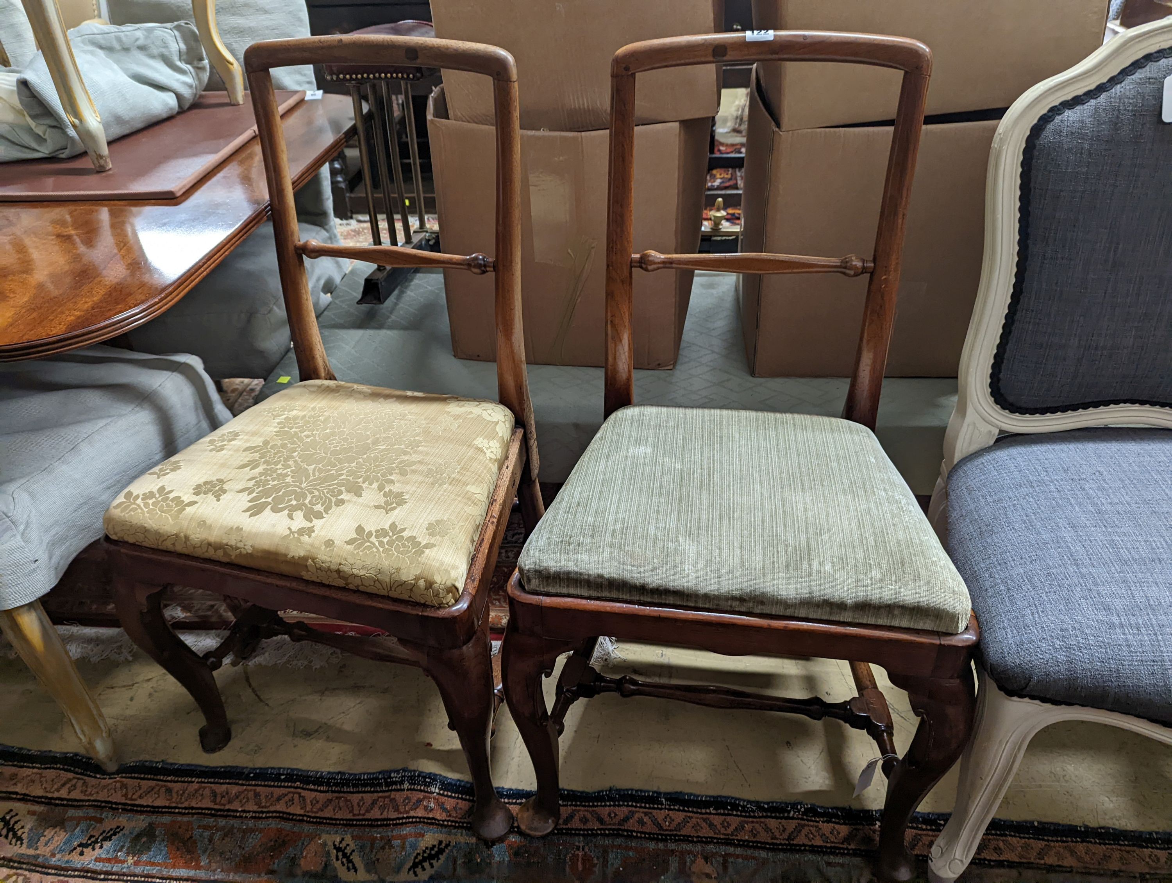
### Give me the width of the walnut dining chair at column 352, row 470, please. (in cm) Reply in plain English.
Best guess: 48.6 cm.

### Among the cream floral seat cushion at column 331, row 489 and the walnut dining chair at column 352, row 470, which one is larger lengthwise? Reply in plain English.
Looks like the walnut dining chair.

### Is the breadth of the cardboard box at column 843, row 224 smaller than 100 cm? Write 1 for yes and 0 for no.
1

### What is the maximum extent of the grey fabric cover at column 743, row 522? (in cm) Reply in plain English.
I make the grey fabric cover at column 743, row 522 about 42.5 cm.

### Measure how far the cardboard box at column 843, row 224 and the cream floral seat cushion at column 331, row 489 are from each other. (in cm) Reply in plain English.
Looks like 85.2 cm.

